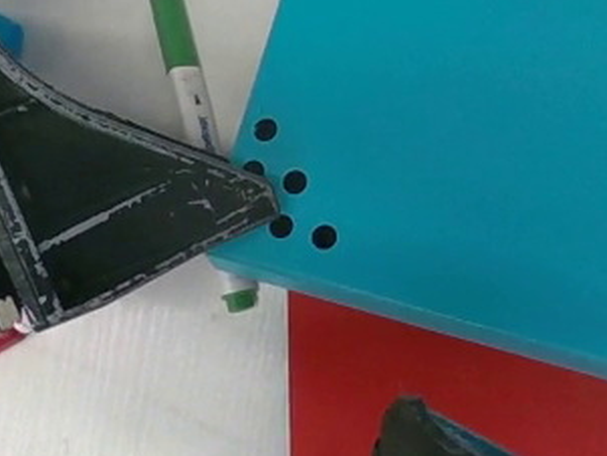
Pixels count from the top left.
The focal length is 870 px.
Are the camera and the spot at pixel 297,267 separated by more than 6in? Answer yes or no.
yes

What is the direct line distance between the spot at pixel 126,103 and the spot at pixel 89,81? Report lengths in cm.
It's about 2cm.

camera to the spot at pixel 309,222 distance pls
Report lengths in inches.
The camera is 11in from the spot at pixel 309,222.

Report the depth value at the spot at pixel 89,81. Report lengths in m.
The camera is 0.34m from the spot at pixel 89,81.

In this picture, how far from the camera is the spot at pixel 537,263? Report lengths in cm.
It's 27cm away.

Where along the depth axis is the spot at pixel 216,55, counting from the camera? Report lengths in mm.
I'd estimate 332mm.

